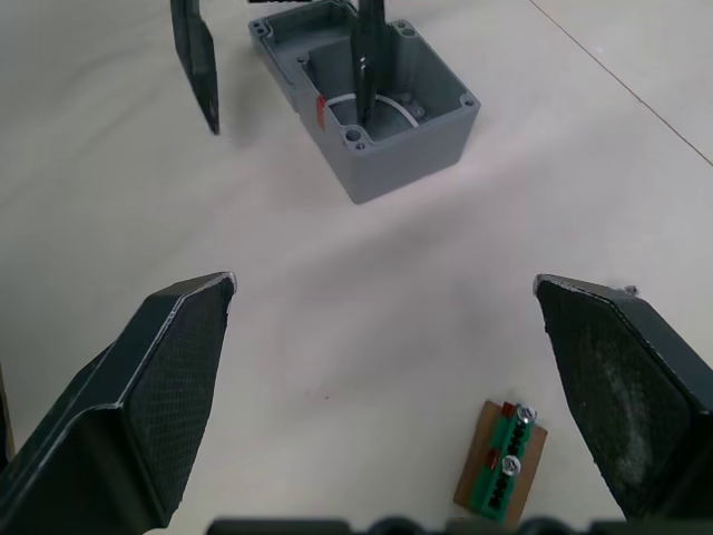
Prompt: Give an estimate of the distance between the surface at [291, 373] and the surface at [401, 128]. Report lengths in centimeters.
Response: 15.4

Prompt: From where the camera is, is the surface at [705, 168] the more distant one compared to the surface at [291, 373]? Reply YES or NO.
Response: YES

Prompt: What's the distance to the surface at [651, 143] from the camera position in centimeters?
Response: 26.6

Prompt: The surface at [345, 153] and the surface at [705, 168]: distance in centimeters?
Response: 21.9

